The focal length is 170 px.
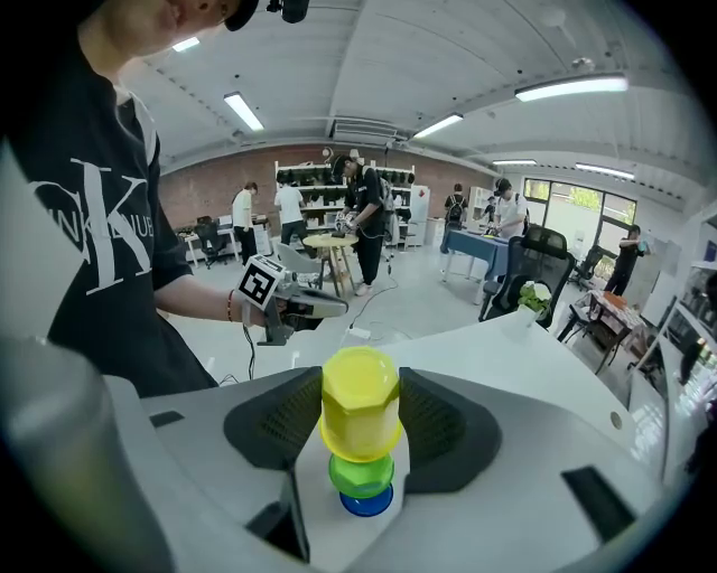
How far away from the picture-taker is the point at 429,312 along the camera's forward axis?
1792 mm

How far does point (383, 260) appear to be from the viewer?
3.207 m

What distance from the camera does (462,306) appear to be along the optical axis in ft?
6.229

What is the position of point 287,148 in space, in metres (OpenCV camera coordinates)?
(-1.632, -3.129, 3.039)

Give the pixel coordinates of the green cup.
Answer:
(362, 473)

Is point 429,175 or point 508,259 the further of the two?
point 429,175

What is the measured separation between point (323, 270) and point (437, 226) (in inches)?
150.98

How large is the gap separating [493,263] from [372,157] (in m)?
3.608

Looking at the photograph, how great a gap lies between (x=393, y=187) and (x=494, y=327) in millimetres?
3798

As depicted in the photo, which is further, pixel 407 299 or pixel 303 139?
pixel 303 139

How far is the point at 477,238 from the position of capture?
1.688 metres

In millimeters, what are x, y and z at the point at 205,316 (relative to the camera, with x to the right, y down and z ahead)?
(-294, 57, 256)

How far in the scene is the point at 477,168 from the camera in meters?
3.802

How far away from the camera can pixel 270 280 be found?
247mm

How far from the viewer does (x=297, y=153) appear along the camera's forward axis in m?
3.145

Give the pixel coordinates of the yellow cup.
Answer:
[360,402]

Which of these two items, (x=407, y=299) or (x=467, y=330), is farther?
(x=407, y=299)

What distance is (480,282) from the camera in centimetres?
245.3

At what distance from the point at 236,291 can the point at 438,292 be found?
2301mm
